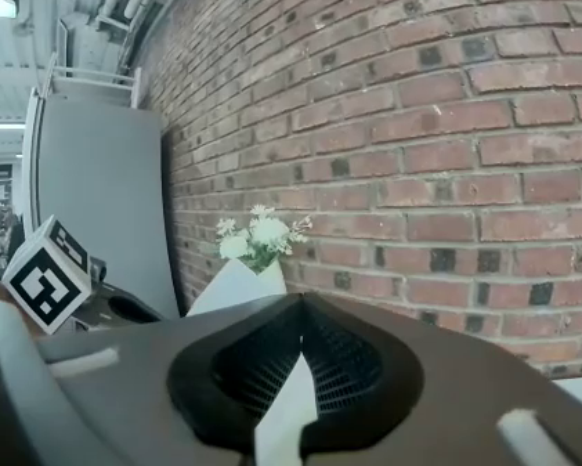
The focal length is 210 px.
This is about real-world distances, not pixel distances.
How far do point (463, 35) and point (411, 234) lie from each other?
14.26 inches

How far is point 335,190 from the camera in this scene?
1.317ft

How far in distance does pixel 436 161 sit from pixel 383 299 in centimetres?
27.1

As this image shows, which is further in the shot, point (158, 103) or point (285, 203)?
point (158, 103)

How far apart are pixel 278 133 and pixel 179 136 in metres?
0.598

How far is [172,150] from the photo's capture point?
853 millimetres

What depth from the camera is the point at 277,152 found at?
0.474 m

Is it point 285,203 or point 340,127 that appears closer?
point 340,127

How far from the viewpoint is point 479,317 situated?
27.9 centimetres

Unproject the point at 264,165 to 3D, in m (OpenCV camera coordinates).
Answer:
(-0.068, -0.171, 0.509)

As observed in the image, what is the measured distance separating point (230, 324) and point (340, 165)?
0.370m

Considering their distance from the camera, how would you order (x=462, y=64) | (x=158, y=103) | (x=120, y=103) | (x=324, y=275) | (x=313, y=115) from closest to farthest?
(x=462, y=64)
(x=313, y=115)
(x=324, y=275)
(x=158, y=103)
(x=120, y=103)

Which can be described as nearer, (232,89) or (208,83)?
(232,89)

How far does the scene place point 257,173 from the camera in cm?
52.7

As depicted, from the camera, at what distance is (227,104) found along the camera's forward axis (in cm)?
56.1

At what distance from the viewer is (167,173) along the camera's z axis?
91.3 centimetres

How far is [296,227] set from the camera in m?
0.473

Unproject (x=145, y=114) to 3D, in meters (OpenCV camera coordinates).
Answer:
(-0.628, -0.477, 0.699)

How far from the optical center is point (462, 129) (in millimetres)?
239

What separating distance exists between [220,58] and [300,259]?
2.322 ft

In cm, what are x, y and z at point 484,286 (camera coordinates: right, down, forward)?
(31.3, 10.2, 26.7)

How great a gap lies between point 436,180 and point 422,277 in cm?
16.9

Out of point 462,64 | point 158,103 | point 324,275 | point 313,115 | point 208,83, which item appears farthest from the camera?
point 158,103
